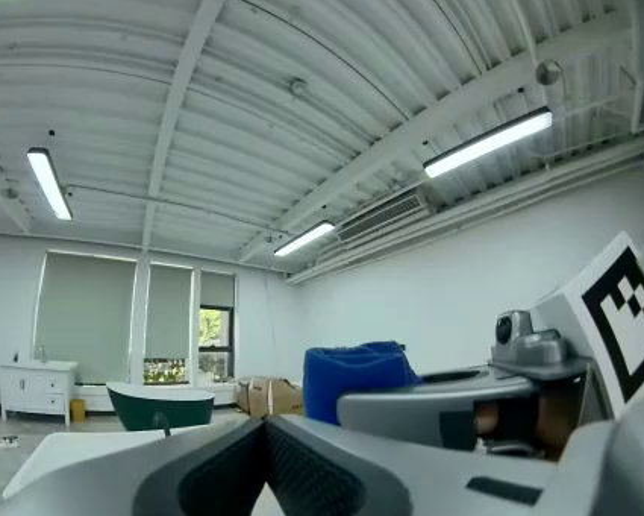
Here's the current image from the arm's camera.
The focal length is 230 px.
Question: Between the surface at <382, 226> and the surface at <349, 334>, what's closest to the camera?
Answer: The surface at <382, 226>

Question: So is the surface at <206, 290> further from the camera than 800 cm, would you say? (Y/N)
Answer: N

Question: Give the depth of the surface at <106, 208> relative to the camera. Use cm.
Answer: Approximately 219 cm

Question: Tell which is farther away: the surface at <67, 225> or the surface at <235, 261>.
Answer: The surface at <235, 261>

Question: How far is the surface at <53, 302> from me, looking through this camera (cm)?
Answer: Approximately 187 cm

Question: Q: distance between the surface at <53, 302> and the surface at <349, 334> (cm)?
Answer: Approximately 485 cm

